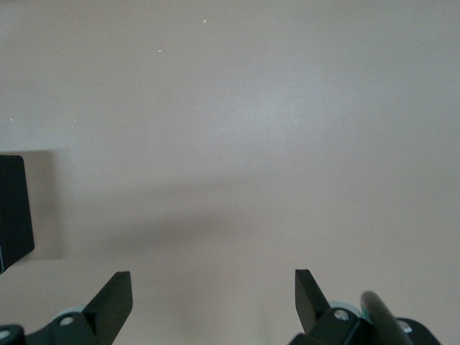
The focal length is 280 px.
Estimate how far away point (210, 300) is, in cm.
65.6
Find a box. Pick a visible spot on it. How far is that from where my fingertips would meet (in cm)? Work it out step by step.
Where the fingertips would meet: pixel (213, 274), depth ~ 16.4 cm
Box: pixel (15, 208), depth ~ 57.3 cm
Forward = object depth - fingertip depth = 57.3 - 16.4 = 40.9 cm
Right of the fingertips ~ -43.9 cm
Down from the fingertips ~ 1.3 cm
Straight-line distance = sqrt(forward**2 + right**2 + down**2) = sqrt(40.9**2 + (-43.9)**2 + 1.3**2) = 60.0 cm
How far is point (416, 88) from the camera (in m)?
0.598
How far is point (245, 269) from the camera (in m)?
0.646
